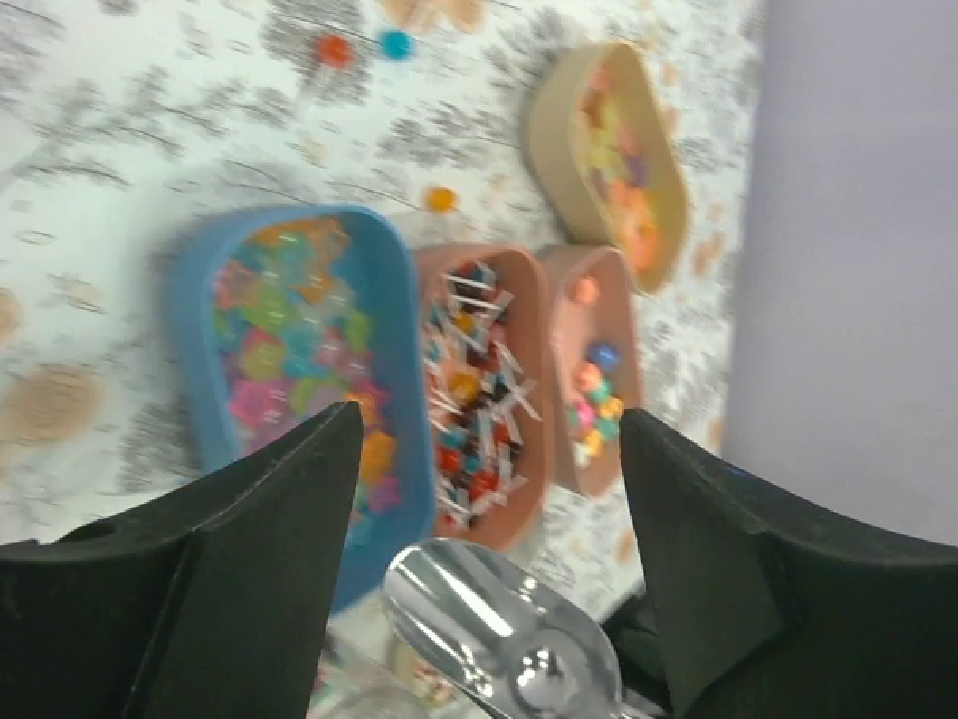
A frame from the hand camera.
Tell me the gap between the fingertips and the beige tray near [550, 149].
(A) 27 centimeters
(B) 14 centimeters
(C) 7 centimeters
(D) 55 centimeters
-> A
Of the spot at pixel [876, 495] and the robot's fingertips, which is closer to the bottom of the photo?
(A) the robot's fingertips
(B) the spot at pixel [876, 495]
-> B
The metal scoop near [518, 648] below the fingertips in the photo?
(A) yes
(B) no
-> A
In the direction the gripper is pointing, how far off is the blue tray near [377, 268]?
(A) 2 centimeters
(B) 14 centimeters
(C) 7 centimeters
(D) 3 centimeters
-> B
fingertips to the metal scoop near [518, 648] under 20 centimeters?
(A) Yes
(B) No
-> A
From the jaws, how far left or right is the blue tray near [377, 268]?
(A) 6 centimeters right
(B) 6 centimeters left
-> B
